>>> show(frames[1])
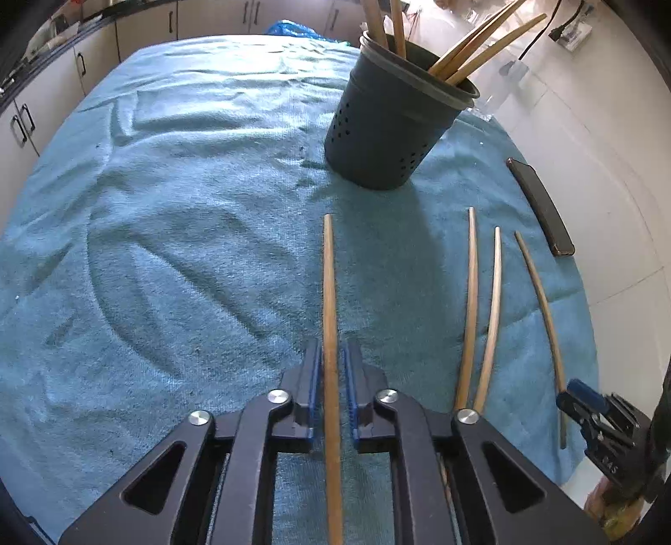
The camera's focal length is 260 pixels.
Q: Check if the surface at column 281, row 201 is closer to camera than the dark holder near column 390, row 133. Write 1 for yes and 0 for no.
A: 0
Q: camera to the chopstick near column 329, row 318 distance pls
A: Roughly 13.5 centimetres
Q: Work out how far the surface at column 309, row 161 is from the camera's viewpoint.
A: Roughly 17.7 centimetres
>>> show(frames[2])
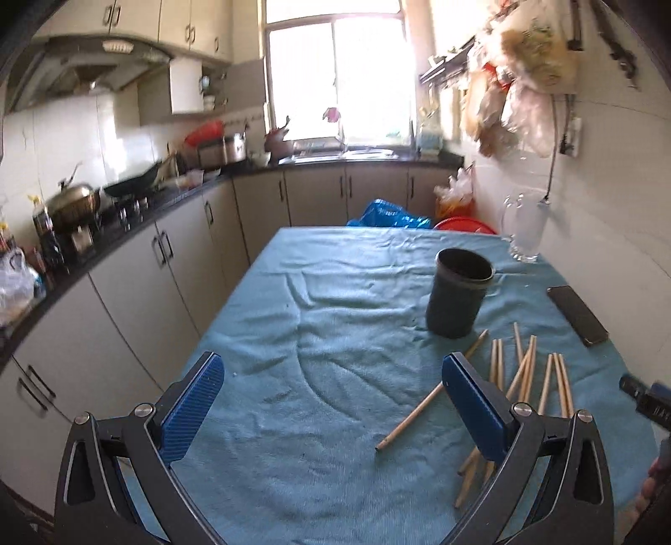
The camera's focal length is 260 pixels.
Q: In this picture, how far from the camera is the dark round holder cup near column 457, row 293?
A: Roughly 28.5 centimetres
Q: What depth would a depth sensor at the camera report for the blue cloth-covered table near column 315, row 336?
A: Roughly 34.4 centimetres
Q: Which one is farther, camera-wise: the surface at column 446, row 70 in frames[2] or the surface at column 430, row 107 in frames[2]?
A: The surface at column 430, row 107 in frames[2]
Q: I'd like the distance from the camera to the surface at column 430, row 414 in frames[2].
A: Roughly 23.4 centimetres
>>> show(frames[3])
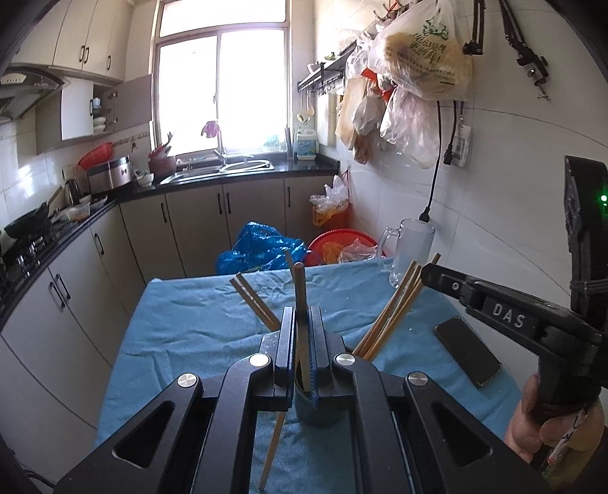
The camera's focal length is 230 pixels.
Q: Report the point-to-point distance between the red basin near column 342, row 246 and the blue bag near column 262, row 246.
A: Roughly 33.9 centimetres
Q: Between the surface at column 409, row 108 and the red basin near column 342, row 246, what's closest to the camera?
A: The surface at column 409, row 108
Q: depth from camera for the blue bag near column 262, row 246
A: Roughly 87.0 centimetres
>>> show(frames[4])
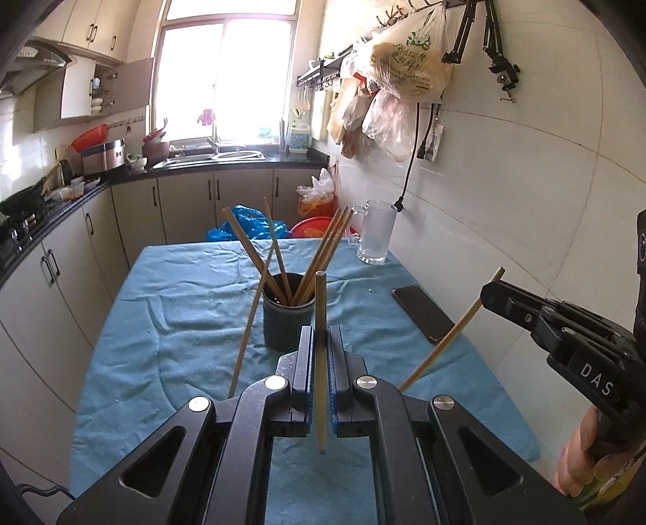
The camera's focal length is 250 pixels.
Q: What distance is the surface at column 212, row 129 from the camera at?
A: Roughly 161.4 centimetres
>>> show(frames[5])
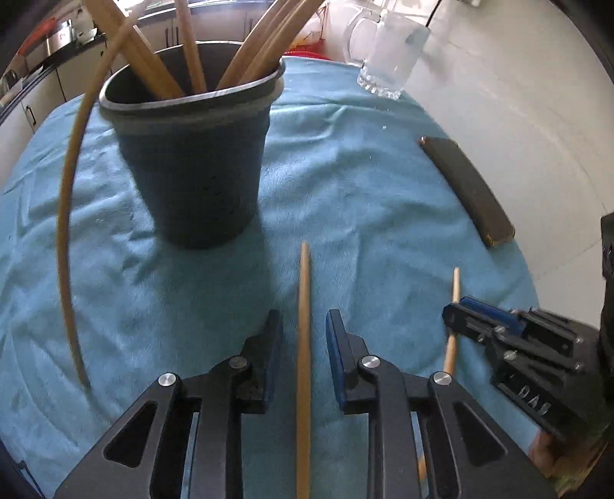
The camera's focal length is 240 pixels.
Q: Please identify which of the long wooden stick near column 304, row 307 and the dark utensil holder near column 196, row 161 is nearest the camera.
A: The dark utensil holder
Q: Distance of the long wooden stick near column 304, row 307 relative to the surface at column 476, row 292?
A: Roughly 15.5 centimetres
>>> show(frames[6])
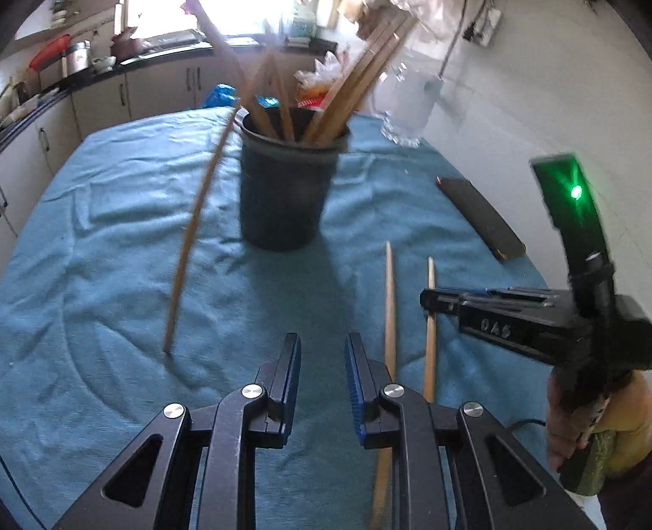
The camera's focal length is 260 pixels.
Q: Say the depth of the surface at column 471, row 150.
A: Roughly 50.6 centimetres
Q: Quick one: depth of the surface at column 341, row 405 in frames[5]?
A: Roughly 6.9 centimetres
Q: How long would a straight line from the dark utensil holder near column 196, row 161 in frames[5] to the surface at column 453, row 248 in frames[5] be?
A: Roughly 20.5 centimetres
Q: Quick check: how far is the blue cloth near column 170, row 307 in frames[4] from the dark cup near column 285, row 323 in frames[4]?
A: Roughly 24.9 centimetres
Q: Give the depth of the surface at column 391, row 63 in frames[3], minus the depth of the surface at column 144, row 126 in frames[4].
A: -93.7 centimetres
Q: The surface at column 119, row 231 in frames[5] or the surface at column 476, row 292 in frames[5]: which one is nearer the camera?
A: The surface at column 119, row 231 in frames[5]
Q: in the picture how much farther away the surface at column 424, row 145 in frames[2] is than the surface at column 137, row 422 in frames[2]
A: Roughly 155.9 centimetres
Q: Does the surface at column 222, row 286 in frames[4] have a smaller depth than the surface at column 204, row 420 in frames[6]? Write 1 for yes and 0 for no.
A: 0
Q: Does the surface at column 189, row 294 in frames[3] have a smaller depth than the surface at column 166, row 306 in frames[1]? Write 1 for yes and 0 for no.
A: 0
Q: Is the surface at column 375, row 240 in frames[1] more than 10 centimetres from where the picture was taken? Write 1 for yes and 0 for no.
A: 1
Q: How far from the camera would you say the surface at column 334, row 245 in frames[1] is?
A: Roughly 15.6 centimetres
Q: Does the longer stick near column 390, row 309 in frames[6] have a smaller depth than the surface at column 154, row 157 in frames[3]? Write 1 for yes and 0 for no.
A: 1
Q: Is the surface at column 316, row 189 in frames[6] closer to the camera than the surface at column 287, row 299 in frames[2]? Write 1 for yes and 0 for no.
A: 1
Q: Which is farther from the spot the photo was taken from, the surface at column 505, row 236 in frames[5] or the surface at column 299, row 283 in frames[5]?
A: The surface at column 505, row 236 in frames[5]
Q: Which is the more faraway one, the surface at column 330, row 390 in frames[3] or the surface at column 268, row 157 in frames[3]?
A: The surface at column 268, row 157 in frames[3]
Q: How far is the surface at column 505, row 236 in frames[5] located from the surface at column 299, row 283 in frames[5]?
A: Roughly 24.9 centimetres
